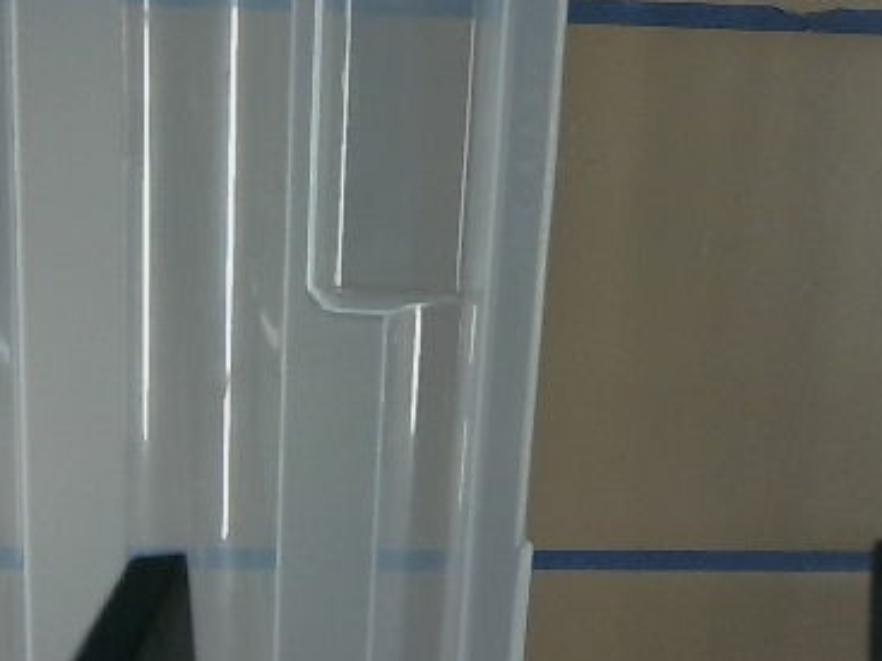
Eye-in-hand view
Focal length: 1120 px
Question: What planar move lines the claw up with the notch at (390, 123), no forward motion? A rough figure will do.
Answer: Left 33 millimetres, up 45 millimetres.

